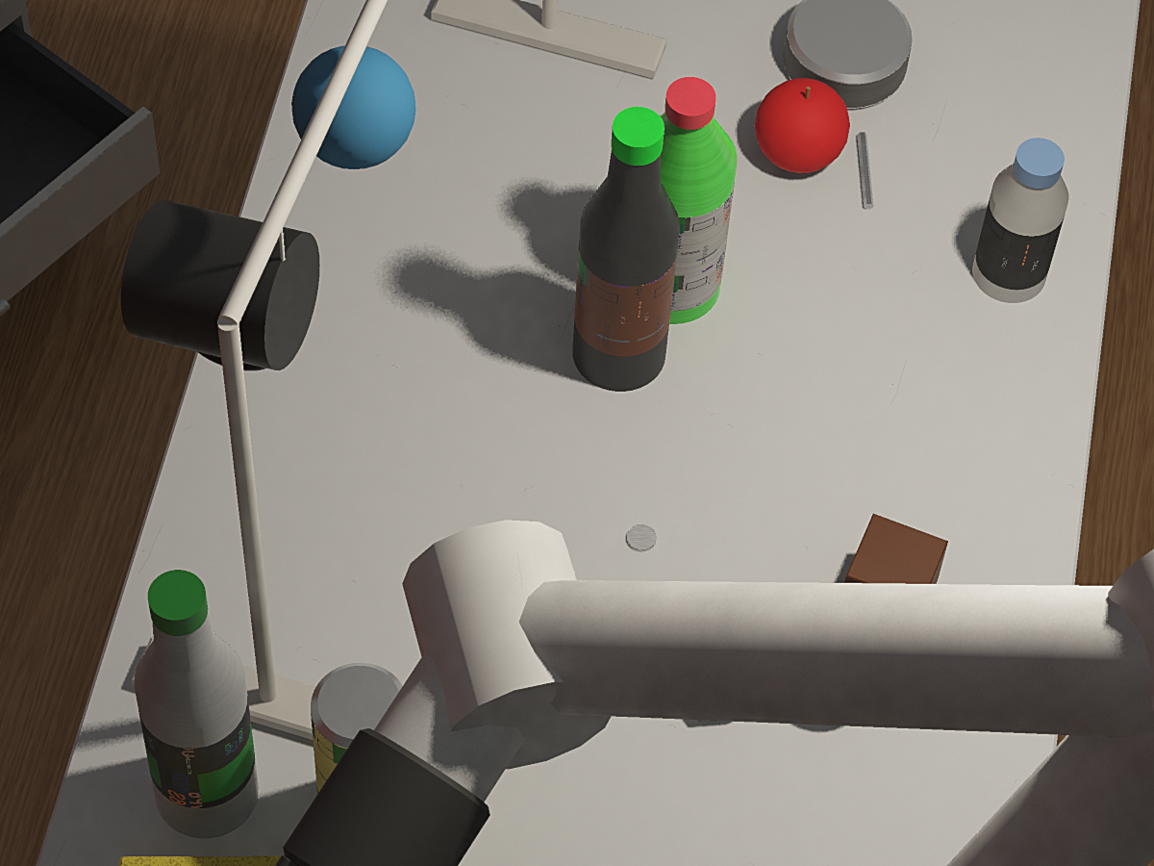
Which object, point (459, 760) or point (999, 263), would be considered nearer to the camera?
point (459, 760)

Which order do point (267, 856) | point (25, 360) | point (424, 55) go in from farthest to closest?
point (25, 360) > point (424, 55) > point (267, 856)

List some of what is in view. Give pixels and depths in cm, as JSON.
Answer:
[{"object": "ball", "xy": [361, 110], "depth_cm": 154.9}, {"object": "bottle", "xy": [194, 714], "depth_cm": 161.0}]

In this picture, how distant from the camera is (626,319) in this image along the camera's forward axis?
1842 millimetres

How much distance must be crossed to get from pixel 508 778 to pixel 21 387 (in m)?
1.338

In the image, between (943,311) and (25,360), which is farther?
(25,360)

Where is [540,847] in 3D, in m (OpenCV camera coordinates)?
(-0.021, 0.239, 1.737)

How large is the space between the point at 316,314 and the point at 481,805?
585mm

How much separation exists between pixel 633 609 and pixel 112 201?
1.652 metres

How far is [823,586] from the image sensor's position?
1345 millimetres

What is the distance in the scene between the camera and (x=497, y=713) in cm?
140.9

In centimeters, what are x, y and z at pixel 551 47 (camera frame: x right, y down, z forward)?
(-1.7, -26.3, 205.2)

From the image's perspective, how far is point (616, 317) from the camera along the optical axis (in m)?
1.840

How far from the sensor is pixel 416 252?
1.962 metres

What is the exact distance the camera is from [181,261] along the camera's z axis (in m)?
1.523

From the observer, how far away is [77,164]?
9.375 ft

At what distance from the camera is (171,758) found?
5.414 feet

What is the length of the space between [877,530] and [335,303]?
38.9 cm
